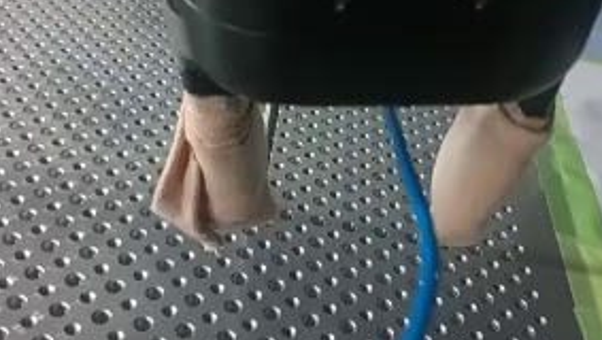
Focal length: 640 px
| pixel column 62, row 258 range from camera | 13 inches |
| pixel column 396, row 211 range from camera | 17 inches |
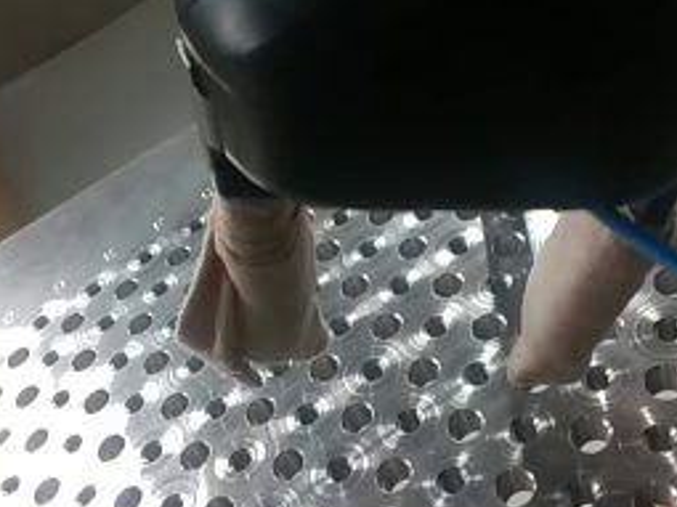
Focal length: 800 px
| pixel column 150, row 487 range from camera | 8 inches |
| pixel column 30, row 160 range from camera | 74 inches |
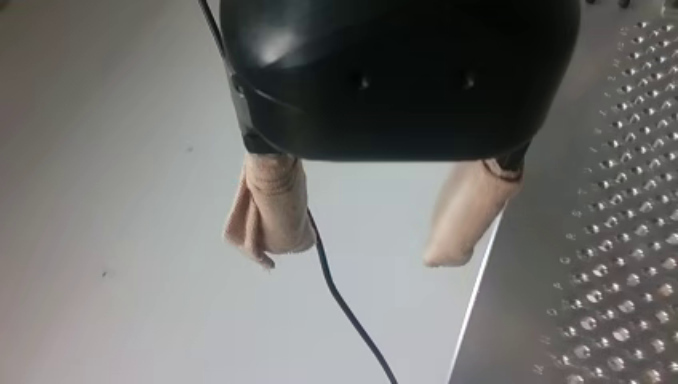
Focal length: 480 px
| pixel column 231, row 271 range from camera | 45 inches |
| pixel column 138, row 64 range from camera | 62 inches |
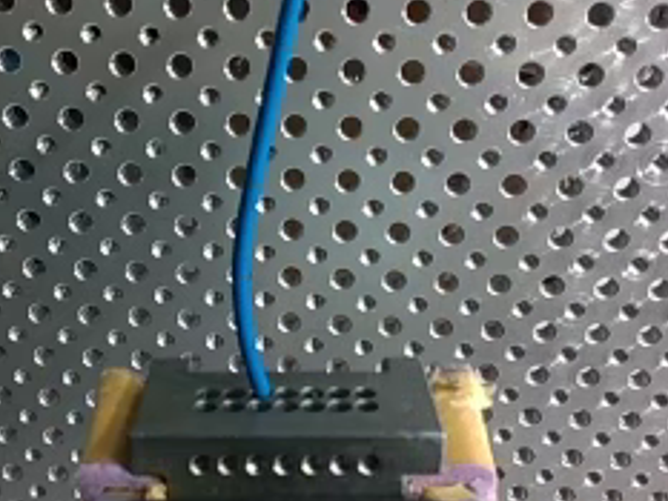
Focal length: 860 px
| pixel column 187, row 147 range from camera | 12 inches |
| pixel column 500, row 219 range from camera | 13 inches |
